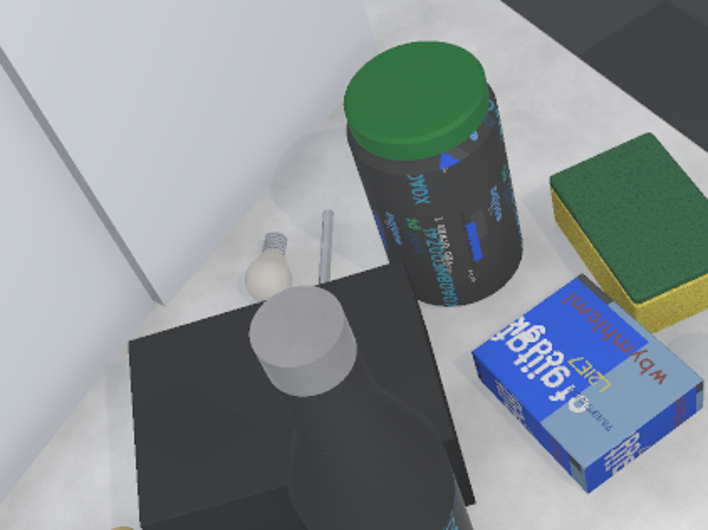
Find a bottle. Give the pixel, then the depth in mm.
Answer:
[373,485], 378 mm

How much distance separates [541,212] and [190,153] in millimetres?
203

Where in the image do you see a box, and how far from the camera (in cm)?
(588, 381), 53.5 cm

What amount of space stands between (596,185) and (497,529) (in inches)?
7.48

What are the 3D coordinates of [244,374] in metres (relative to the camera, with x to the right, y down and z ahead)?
(-0.053, 0.053, 0.535)

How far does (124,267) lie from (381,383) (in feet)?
0.632

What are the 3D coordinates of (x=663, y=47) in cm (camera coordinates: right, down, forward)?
(46.7, -32.8, 169.4)

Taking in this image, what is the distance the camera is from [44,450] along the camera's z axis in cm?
61.9

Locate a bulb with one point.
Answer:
(269,269)

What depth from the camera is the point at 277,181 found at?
704 millimetres

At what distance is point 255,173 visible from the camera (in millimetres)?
684

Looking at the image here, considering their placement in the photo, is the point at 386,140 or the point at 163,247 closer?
the point at 386,140

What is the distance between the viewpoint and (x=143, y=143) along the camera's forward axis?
59.6 cm

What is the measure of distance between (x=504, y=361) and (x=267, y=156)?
219 millimetres

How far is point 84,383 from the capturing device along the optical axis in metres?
0.632

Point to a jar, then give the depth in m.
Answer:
[435,170], 0.522 m

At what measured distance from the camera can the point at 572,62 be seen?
0.707 meters

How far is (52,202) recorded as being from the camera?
569mm

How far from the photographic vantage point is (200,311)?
2.147 ft
